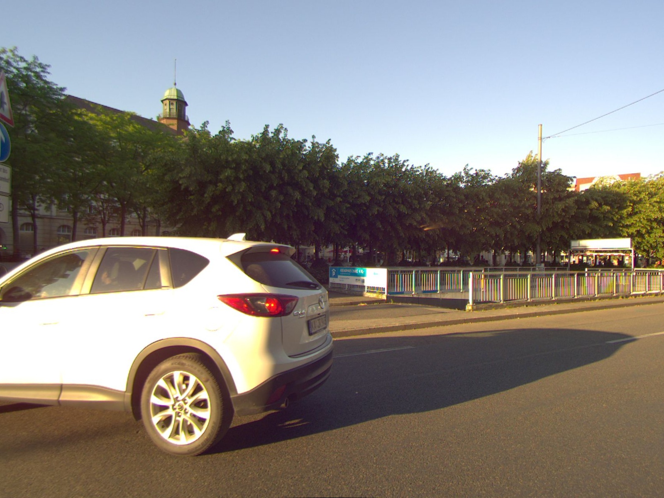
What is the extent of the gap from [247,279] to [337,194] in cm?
2014

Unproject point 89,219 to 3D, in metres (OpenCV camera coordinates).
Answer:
(-31.30, -3.69, 52.97)

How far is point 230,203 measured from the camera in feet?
58.5

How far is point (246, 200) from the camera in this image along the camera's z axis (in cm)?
1791

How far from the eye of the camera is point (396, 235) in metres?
25.5

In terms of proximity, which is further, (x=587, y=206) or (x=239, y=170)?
(x=587, y=206)

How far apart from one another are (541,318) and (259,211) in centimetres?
1226

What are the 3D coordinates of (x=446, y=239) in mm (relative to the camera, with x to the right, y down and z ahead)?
(8631, -680, 30681)

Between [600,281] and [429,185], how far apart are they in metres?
12.8

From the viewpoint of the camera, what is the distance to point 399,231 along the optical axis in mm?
24529

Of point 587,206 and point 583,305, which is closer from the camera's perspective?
point 583,305

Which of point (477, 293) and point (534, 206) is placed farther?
point (534, 206)

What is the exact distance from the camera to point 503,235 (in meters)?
28.5

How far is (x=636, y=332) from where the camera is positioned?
845 cm

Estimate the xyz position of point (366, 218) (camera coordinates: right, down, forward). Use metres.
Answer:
(2.03, -1.70, 24.10)

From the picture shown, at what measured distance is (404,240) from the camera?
2514 centimetres

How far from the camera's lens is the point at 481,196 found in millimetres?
27886

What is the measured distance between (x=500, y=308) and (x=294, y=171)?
1206 cm

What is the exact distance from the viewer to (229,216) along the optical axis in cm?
1739

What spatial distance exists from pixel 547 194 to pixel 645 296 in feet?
45.3

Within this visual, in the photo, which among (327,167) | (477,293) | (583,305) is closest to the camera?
(477,293)

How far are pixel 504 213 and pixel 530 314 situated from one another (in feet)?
60.3

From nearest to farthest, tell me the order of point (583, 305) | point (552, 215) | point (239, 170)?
point (583, 305), point (239, 170), point (552, 215)
